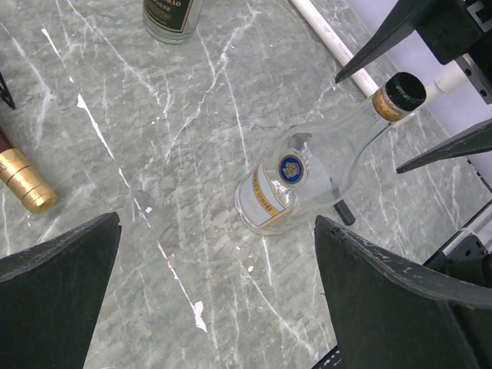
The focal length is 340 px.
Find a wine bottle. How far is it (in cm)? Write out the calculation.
Position in the image: (298, 182)
Edges: (299, 124), (355, 172)
Size in the image = sqrt((355 - 299)**2 + (172 - 124)**2) = 74 px
Real size ~ 6.9 cm
Distance = focal length * real size / size in the image = 340 * 6.9 / 74 = 31.7 cm
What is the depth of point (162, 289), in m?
0.373
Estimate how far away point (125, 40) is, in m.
0.489
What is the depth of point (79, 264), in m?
0.111
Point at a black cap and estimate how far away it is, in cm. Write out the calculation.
Position in the image: (405, 88)
Edges: (392, 77), (420, 105)
Size in the image = sqrt((420 - 392)**2 + (105 - 77)**2) = 40 px
Real size ~ 2.7 cm
Distance = focal length * real size / size in the image = 340 * 2.7 / 40 = 23.0 cm
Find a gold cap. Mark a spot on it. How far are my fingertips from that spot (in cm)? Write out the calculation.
Where the fingertips would meet: pixel (215, 222), depth ~ 14.9 cm
Gold cap: pixel (9, 165), depth ~ 31.8 cm
Forward = object depth - fingertip depth = 31.8 - 14.9 = 16.9 cm
Right of the fingertips ~ -20.3 cm
Down from the fingertips ~ -3.4 cm
Distance = sqrt(forward**2 + right**2 + down**2) = sqrt(16.9**2 + (-20.3)**2 + (-3.4)**2) = 26.6 cm
